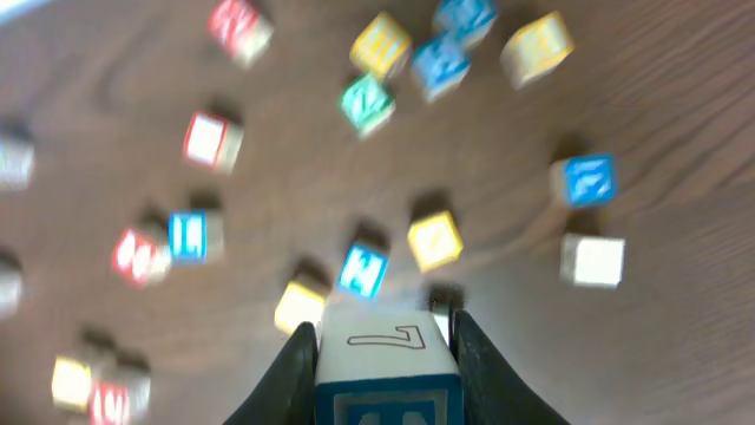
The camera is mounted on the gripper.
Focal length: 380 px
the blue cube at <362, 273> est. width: 2.9 cm
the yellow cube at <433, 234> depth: 27.6 cm
